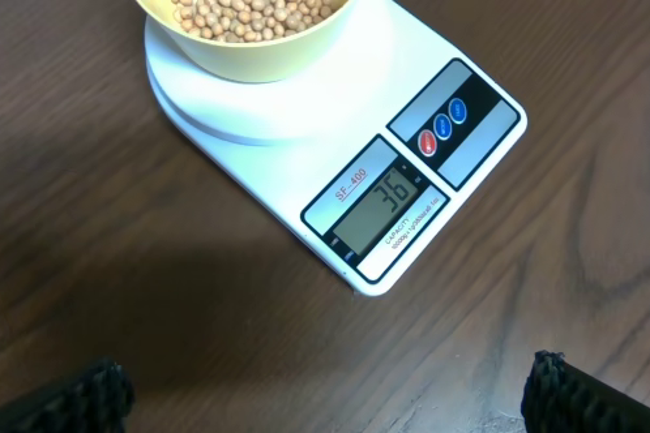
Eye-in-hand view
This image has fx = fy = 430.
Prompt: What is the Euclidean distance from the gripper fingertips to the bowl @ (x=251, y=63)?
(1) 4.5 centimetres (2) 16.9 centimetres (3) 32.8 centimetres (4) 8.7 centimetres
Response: 2

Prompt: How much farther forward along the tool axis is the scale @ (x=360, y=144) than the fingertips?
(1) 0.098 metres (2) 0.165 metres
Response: 2

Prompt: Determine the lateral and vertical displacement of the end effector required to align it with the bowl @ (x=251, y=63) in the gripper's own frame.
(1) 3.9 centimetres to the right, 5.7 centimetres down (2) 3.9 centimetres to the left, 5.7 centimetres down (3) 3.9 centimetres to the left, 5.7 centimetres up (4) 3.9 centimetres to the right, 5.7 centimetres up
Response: 3

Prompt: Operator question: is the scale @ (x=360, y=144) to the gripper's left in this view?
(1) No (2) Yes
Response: 1

